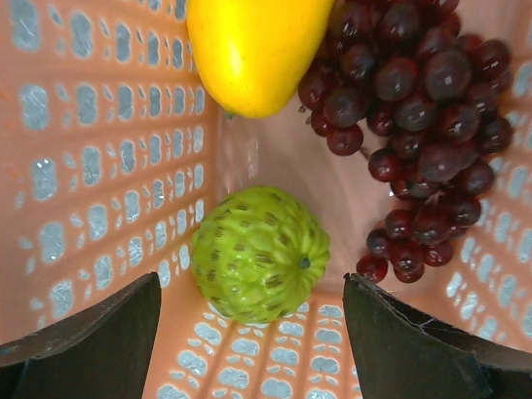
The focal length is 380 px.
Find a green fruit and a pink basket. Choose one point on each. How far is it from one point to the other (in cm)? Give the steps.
Green fruit: at (260, 256), depth ≈ 18.8 cm
Pink basket: at (71, 146), depth ≈ 13.0 cm
Difference in the image plane ≈ 7.7 cm
Depth difference = 18.8 - 13.0 = 5.8 cm
Total distance = √(difference in the image plane² + depth difference²) = √(7.7² + 5.8²) = 9.6 cm
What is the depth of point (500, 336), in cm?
16.8
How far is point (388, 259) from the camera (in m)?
0.232
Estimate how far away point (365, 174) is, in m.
0.230
